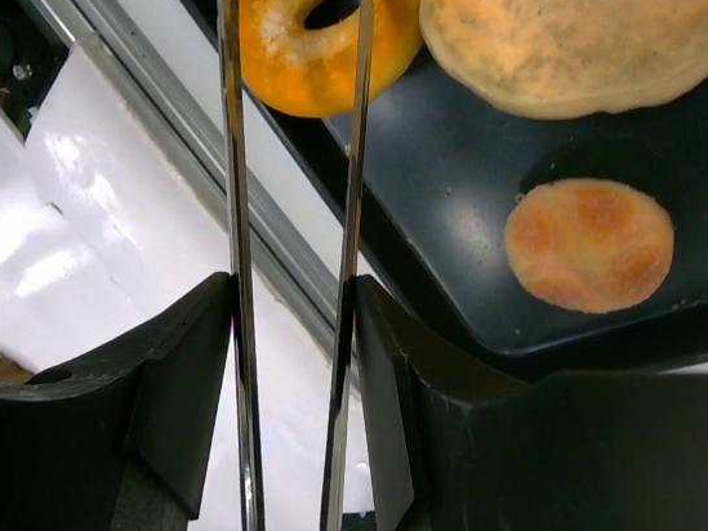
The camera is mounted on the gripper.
With 2 in more along my pointing direction, would I still be short of the black tray at (450, 160)?

yep

Is the black tray at (450, 160) located at the right of the gripper, in this picture?

yep

